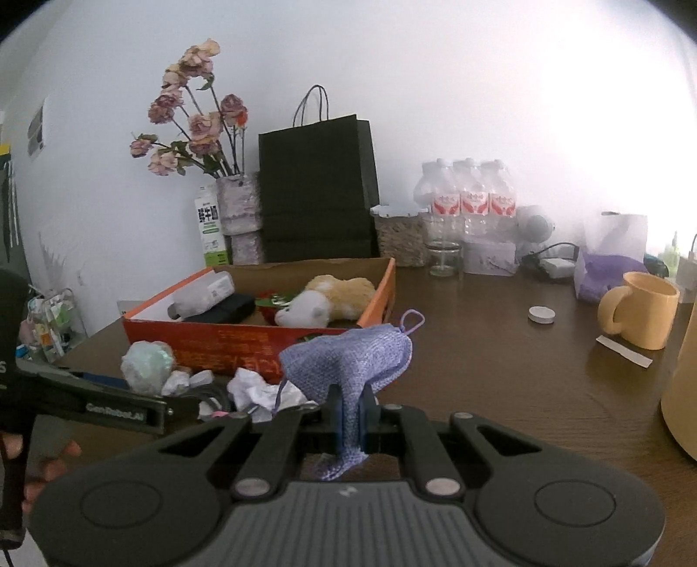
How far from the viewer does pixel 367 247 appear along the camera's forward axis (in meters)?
0.668

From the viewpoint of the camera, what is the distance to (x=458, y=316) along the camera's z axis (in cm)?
43.9

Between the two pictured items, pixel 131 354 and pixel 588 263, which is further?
pixel 588 263

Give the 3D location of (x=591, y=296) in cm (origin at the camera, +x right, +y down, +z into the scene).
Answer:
(39.6, -2.9, 42.2)

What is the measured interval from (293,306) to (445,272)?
33.2cm

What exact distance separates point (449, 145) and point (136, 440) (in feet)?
2.501

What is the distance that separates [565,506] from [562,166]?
0.771 m

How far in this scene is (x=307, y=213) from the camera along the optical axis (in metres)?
0.682

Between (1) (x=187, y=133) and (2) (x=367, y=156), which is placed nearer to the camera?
(2) (x=367, y=156)

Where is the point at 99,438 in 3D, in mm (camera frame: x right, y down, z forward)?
(-270, 134, 253)

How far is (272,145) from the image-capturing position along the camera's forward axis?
0.649 metres

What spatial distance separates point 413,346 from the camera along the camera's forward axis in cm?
38.0

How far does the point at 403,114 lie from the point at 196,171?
2.072 feet

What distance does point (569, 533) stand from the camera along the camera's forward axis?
3.5 centimetres

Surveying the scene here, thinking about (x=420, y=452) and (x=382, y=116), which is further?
(x=382, y=116)

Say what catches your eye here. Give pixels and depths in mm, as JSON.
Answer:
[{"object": "orange box", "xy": [209, 344], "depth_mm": 323}]

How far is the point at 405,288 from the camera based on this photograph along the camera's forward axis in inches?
21.82

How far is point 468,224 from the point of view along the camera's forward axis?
0.631 m
